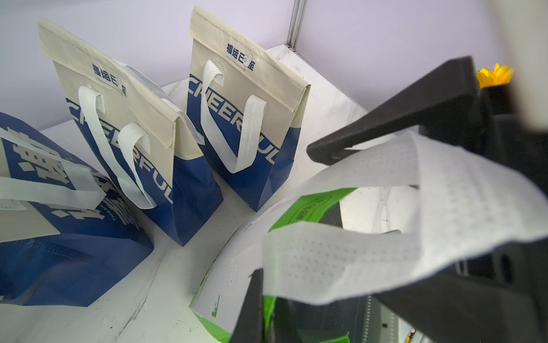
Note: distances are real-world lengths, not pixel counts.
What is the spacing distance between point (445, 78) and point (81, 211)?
13.40 inches

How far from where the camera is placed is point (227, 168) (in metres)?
0.33

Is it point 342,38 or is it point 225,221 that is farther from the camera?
point 342,38

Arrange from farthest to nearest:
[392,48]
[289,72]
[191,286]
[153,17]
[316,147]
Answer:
[392,48], [153,17], [191,286], [289,72], [316,147]

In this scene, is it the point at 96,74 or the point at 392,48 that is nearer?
the point at 96,74

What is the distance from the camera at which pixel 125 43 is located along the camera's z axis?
439 millimetres

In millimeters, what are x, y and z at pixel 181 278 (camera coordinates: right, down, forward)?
(-159, 171, 338)

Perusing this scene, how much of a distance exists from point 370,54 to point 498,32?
10.45 inches

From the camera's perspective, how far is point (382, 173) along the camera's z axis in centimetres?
8.6

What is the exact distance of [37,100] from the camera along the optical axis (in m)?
0.40

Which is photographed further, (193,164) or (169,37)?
(169,37)

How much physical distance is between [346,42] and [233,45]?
553mm

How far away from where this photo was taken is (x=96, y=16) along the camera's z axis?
0.38m

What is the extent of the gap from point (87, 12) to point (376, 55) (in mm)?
715

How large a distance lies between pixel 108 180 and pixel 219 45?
0.30 m

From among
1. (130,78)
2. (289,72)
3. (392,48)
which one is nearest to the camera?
(130,78)

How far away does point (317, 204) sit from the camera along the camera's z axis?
102 mm

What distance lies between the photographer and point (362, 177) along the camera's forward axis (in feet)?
0.30

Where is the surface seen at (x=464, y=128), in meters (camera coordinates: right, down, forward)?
(0.081, -0.017, 0.088)

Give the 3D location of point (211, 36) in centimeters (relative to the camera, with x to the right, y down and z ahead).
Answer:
(-8.4, -16.8, 25.8)

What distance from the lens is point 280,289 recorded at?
7.5 centimetres

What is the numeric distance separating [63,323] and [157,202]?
225 millimetres

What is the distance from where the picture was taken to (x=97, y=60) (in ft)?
0.63
